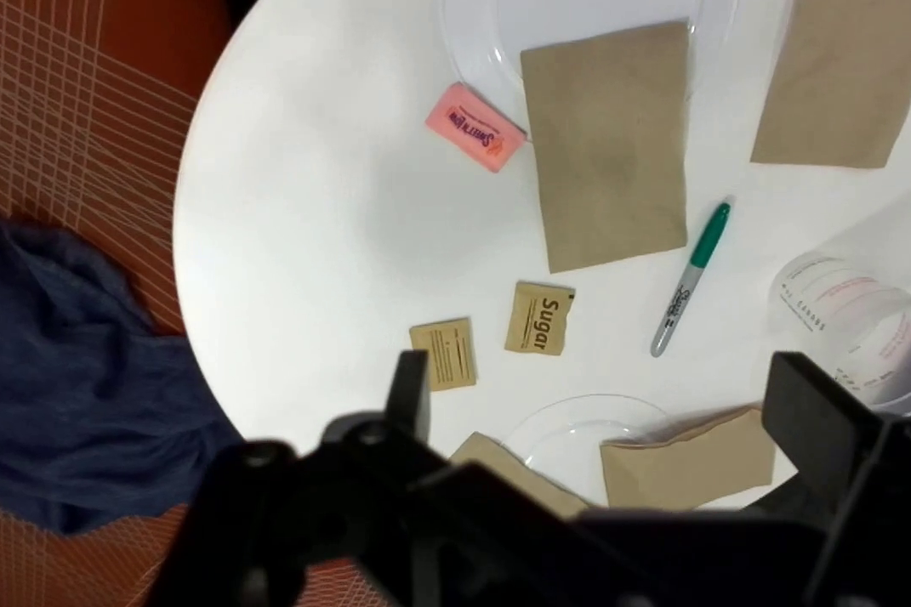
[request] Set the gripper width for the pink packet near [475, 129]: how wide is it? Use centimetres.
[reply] Approximately 3.5 centimetres
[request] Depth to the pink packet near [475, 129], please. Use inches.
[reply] Approximately 16.6 inches
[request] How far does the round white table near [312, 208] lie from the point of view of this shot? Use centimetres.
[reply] Approximately 44.1 centimetres
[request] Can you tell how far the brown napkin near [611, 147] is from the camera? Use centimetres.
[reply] Approximately 43.1 centimetres
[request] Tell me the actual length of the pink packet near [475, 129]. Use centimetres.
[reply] Approximately 6.2 centimetres
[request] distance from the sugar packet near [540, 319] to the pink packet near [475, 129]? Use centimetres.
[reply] Approximately 15.6 centimetres
